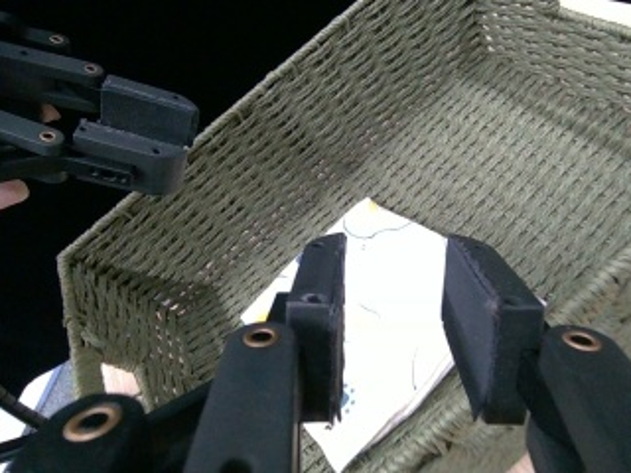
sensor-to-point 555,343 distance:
65mm
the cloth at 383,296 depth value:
285mm
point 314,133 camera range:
353mm
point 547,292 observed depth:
254mm
